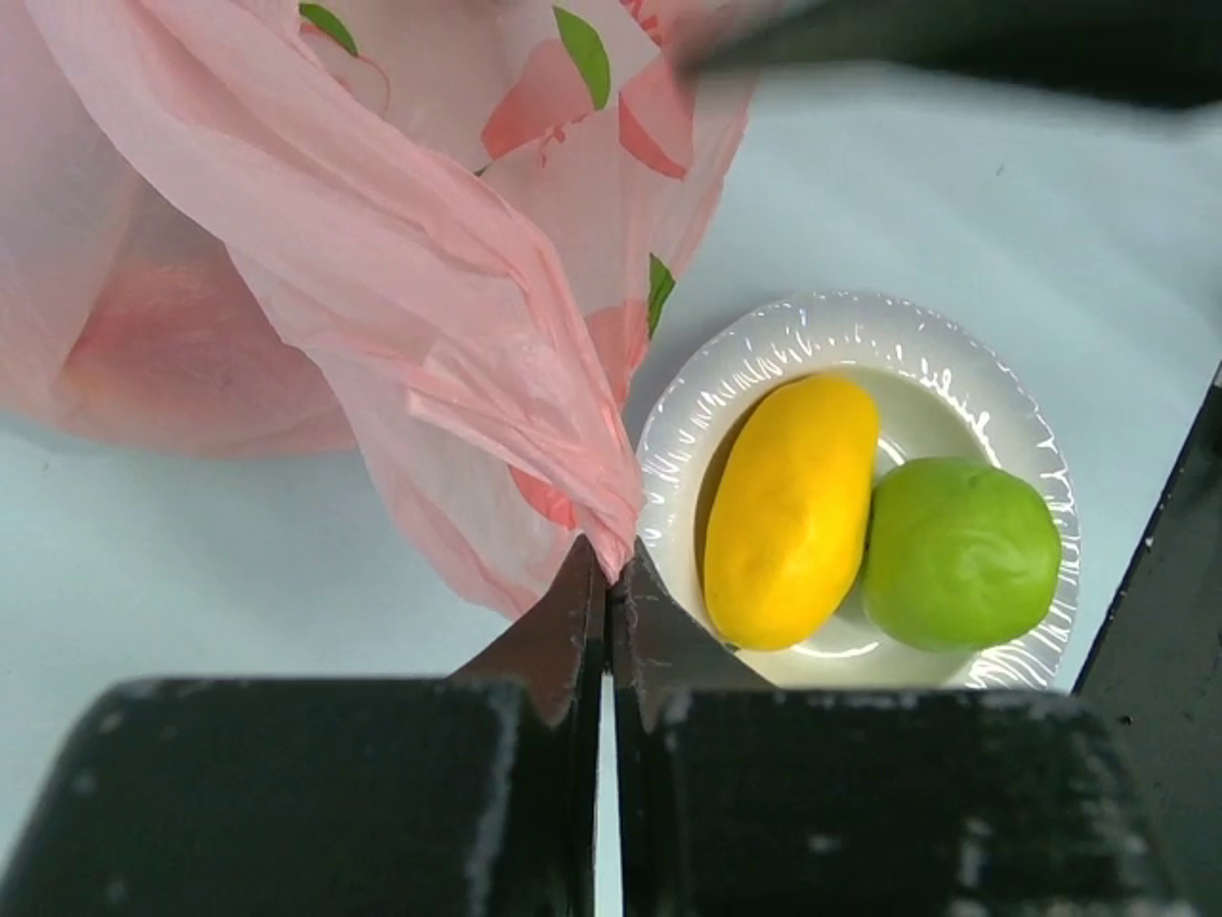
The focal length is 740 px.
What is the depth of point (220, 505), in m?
0.286
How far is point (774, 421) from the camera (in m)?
0.285
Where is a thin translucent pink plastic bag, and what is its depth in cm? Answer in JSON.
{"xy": [396, 228], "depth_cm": 13.0}
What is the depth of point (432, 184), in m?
0.128
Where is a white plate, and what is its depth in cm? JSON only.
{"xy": [948, 400], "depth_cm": 32.9}
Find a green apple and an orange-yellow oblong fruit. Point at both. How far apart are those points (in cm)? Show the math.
Green apple: at (965, 543), depth: about 26.5 cm
Orange-yellow oblong fruit: at (791, 501), depth: about 26.7 cm
Offset across the image: about 6.4 cm
Depth offset = 26.7 - 26.5 = 0.2 cm
Total distance = sqrt(offset across the image^2 + depth offset^2) = sqrt(6.4^2 + 0.2^2) = 6.4 cm
